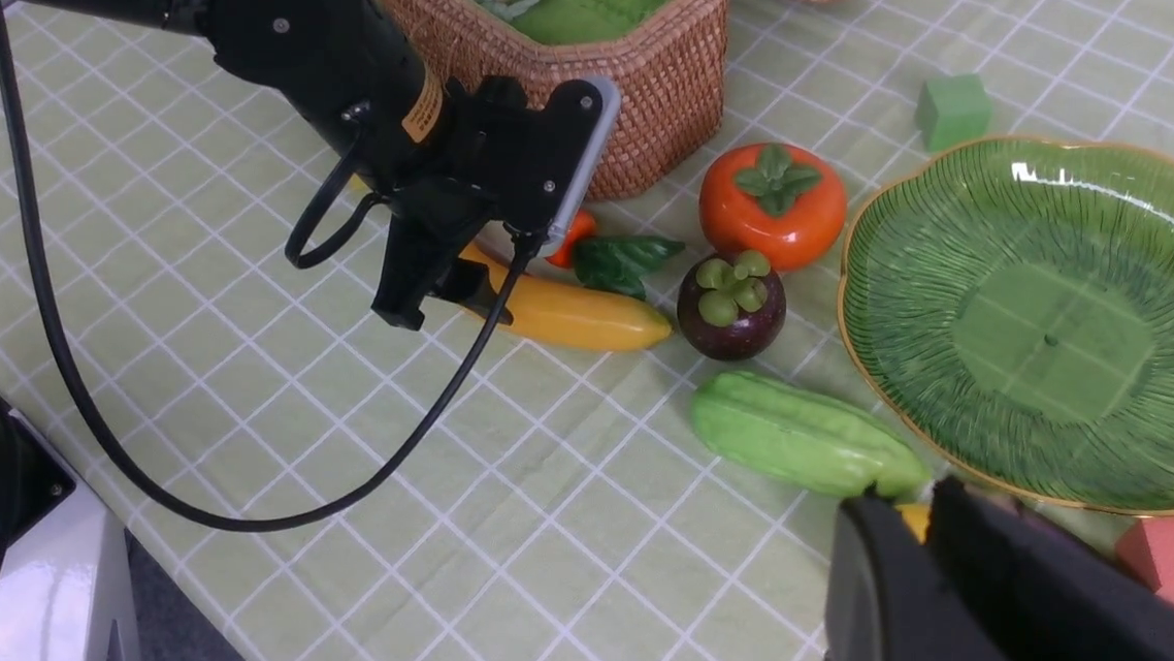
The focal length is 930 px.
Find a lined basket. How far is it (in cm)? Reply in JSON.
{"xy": [661, 62], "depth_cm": 55.4}
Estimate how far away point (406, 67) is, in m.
0.407
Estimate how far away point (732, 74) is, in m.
0.694
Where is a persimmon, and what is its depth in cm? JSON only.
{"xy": [772, 189], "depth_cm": 55.5}
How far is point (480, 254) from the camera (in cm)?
59.9
